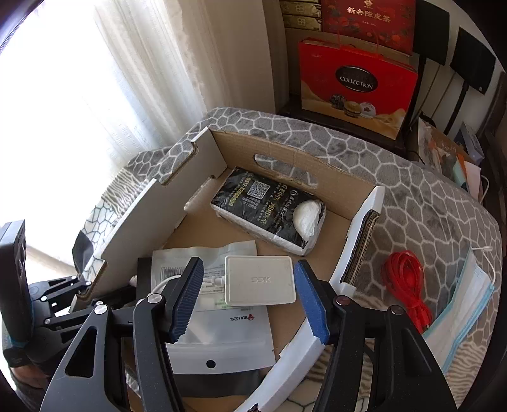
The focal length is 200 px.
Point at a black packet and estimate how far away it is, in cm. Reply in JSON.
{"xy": [269, 205], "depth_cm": 17.3}
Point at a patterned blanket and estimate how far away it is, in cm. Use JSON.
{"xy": [412, 190], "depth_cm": 17.8}
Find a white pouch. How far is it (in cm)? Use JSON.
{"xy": [221, 336], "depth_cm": 13.2}
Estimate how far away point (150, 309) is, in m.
0.065
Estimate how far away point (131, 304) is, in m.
0.160
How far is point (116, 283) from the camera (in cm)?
15.7
